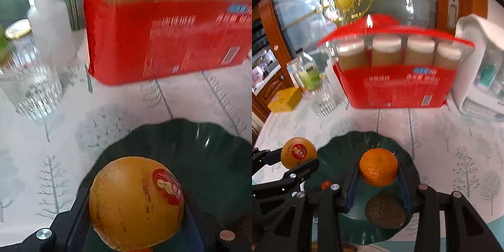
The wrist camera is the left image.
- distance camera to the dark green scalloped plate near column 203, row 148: 243 mm
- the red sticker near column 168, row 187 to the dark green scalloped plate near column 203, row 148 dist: 157 mm
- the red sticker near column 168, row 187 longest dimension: 21 mm
